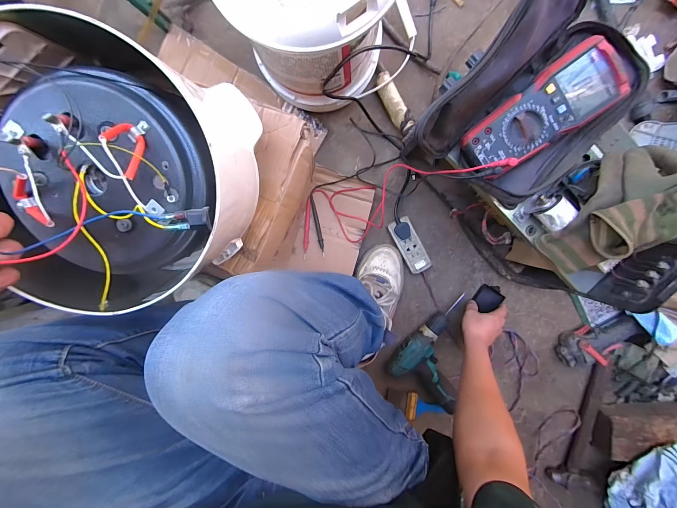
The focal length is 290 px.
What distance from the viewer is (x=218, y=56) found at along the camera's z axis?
0.598 metres

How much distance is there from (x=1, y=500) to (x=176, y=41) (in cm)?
73.0

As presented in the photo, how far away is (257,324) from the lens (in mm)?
202

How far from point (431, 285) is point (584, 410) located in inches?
20.59

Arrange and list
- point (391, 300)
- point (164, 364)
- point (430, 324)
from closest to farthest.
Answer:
point (164, 364) → point (391, 300) → point (430, 324)

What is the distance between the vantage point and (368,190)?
617 millimetres

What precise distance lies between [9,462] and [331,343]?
11.65 inches

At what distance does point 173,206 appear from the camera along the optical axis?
0.995 feet

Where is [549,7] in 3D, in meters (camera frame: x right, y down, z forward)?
(0.239, -0.279, 0.327)

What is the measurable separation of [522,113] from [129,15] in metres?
0.767

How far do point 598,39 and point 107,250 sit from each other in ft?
2.001

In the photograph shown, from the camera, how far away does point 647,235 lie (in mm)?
388

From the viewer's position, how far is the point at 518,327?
2.340 ft

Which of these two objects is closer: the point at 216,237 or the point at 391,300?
the point at 216,237

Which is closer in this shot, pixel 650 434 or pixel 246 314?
pixel 246 314

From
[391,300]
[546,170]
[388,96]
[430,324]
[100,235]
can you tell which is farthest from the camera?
[430,324]

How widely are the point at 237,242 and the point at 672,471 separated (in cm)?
103.8

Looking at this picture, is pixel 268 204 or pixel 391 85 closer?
pixel 268 204

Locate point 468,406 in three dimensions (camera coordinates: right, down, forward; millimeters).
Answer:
(213, 251, 475)

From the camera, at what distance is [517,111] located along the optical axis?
380 mm

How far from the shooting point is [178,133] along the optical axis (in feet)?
0.972

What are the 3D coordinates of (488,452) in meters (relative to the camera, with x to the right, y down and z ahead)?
(0.205, 0.272, 0.394)

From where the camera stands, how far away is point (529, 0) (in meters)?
0.297
